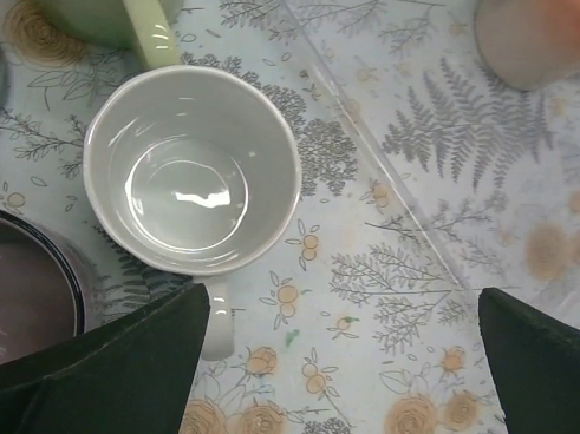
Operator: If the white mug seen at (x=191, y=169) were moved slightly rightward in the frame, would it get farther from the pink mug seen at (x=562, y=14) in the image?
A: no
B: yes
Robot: A
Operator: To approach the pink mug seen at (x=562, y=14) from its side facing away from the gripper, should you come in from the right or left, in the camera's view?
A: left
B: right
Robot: B
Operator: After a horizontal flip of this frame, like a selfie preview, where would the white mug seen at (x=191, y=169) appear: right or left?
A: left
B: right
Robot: B
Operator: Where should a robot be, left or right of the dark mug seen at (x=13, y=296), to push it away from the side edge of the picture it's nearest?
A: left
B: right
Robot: A
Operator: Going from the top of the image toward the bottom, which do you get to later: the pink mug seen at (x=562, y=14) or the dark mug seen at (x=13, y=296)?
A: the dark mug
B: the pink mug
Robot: A
